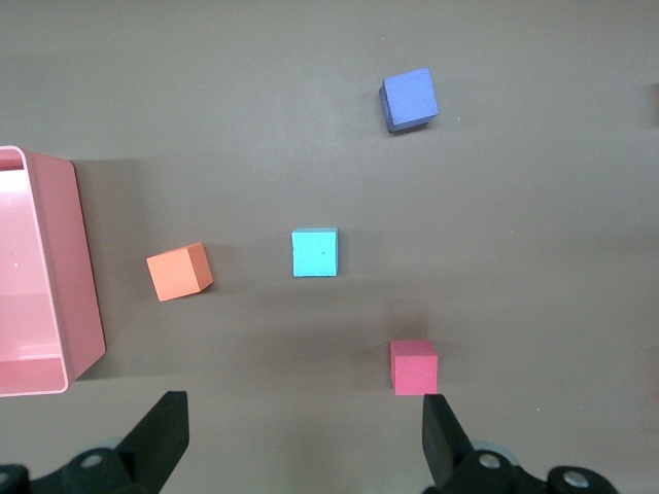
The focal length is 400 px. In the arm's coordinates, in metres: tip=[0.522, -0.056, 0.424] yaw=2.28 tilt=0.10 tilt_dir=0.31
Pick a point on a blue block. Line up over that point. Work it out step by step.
Blue block: pixel (314, 252)
Spot straight below the gripper: (335, 248)
Error right in the image ≈ -0.029 m
Error up in the image ≈ -0.004 m
Image right, in the arm's axes = (cos(yaw), sin(yaw)) = (cos(2.28), sin(2.28)) = (-0.651, 0.759)
Image up, in the arm's axes = (-sin(yaw), cos(yaw)) = (-0.759, -0.651)
Move = error right × image right + error up × image up = -0.029 × (-0.651, 0.759) + (-0.004) × (-0.759, -0.651) = (0.022, -0.019) m
Goal = tip + move = (0.522, -0.056) + (0.022, -0.019) = (0.544, -0.075) m
Distance to move = √(0.022² + (-0.019)²) = 0.029 m
Lined up already (within 0.02 m)? 0.029 ≥ 0.02, so no
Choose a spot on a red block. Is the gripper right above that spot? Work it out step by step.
Red block: pixel (414, 368)
Spot straight below the gripper: (335, 248)
Error right in the image ≈ 0.107 m
Error up in the image ≈ -0.171 m
Image right, in the arm's axes = (cos(yaw), sin(yaw)) = (cos(2.28), sin(2.28)) = (-0.651, 0.759)
Image up, in the arm's axes = (-sin(yaw), cos(yaw)) = (-0.759, -0.651)
Move = error right × image right + error up × image up = 0.107 × (-0.651, 0.759) + (-0.171) × (-0.759, -0.651) = (0.060, 0.193) m
Goal = tip + move = (0.522, -0.056) + (0.060, 0.193) = (0.582, 0.137) m
Distance to move = √(0.060² + 0.193²) = 0.202 m
Lined up (within 0.02 m)? 0.202 ≥ 0.02, so no
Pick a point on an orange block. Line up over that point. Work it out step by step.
Orange block: pixel (178, 272)
Spot straight below the gripper: (335, 248)
Error right in the image ≈ -0.213 m
Error up in the image ≈ -0.029 m
Image right, in the arm's axes = (cos(yaw), sin(yaw)) = (cos(2.28), sin(2.28)) = (-0.651, 0.759)
Image up, in the arm's axes = (-sin(yaw), cos(yaw)) = (-0.759, -0.651)
Move = error right × image right + error up × image up = -0.213 × (-0.651, 0.759) + (-0.029) × (-0.759, -0.651) = (0.161, -0.143) m
Goal = tip + move = (0.522, -0.056) + (0.161, -0.143) = (0.683, -0.199) m
Distance to move = √(0.161² + (-0.143)²) = 0.215 m
Lined up already (within 0.02 m)? 0.215 ≥ 0.02, so no
